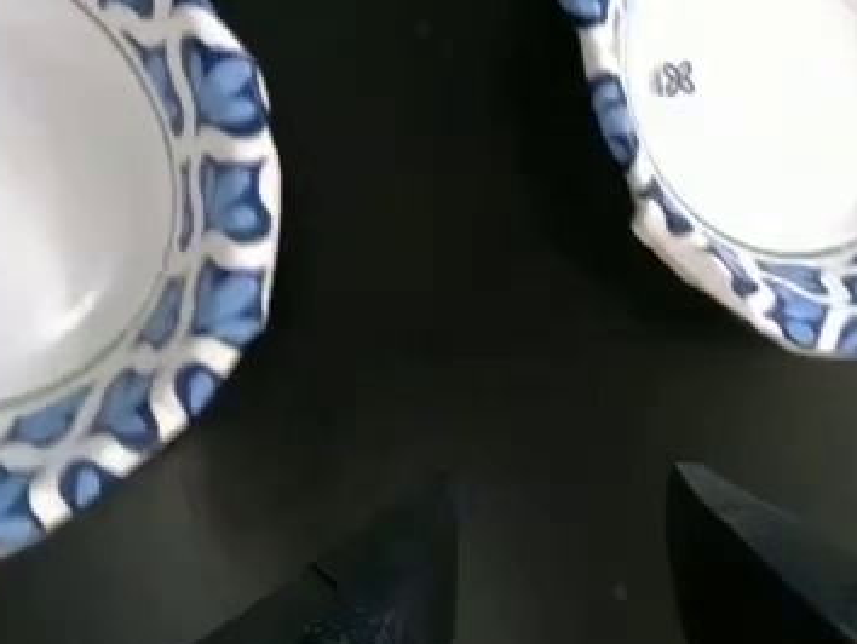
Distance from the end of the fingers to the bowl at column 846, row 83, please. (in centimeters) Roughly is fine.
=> approx. 23 cm
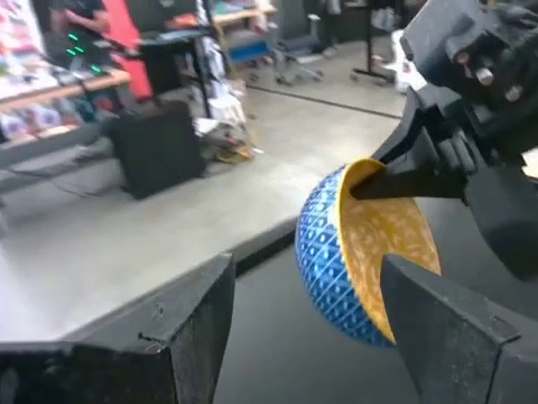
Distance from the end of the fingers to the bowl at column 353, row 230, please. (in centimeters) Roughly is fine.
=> approx. 18 cm
